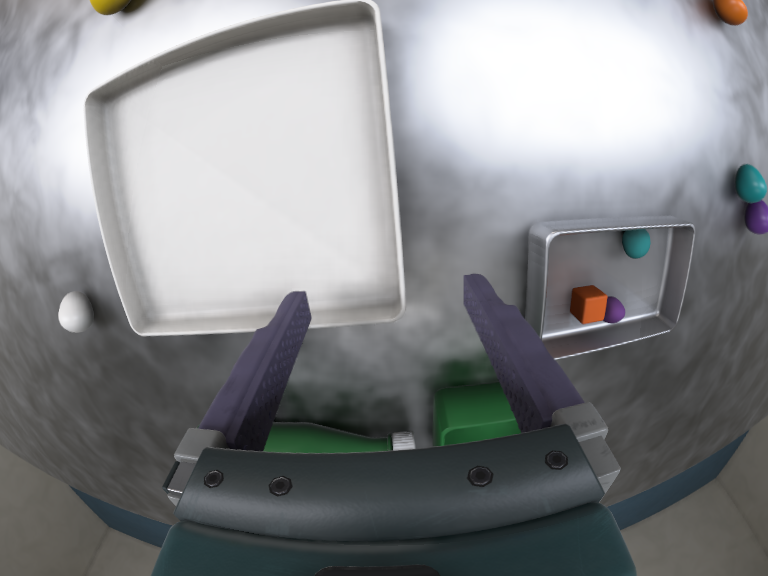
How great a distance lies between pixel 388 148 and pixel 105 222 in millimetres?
195

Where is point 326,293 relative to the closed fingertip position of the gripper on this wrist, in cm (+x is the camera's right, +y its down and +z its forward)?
(-3.7, -0.1, 3.5)

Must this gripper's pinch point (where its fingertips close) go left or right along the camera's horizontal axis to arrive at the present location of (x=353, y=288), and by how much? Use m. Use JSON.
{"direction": "left", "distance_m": 0.020}

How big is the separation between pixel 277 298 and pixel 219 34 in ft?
0.545

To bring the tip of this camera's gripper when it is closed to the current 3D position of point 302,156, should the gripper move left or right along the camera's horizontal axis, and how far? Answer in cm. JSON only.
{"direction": "left", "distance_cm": 4.7}

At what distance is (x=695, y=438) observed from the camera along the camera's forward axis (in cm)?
30.5

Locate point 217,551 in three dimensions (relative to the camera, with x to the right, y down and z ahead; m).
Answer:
(-0.028, 0.044, 0.037)

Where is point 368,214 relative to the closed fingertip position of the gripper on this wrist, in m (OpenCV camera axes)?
(-0.010, -0.047, 0.017)

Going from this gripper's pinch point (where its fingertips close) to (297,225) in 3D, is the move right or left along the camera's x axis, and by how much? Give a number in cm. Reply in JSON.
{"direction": "left", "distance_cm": 5.2}

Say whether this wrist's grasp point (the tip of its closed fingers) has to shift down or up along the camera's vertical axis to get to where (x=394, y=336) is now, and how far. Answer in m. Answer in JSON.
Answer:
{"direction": "down", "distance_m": 0.028}

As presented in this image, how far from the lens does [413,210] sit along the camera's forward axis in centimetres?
18.8

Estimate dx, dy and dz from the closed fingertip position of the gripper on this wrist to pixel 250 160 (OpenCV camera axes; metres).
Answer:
(-0.079, -0.079, 0.003)

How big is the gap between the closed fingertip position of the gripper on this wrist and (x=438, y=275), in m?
0.050

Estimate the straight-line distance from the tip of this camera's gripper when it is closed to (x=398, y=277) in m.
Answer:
0.025

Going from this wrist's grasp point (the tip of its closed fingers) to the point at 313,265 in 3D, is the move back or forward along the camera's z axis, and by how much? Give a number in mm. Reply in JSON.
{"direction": "forward", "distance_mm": 28}

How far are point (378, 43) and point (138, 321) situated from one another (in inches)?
9.48

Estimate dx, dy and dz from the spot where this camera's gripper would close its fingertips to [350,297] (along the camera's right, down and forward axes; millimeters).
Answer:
(-22, 1, 36)

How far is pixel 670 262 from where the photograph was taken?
0.192 metres

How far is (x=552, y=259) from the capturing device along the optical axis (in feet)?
0.643

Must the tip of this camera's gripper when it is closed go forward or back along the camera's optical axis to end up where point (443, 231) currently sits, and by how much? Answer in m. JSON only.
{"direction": "forward", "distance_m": 0.025}
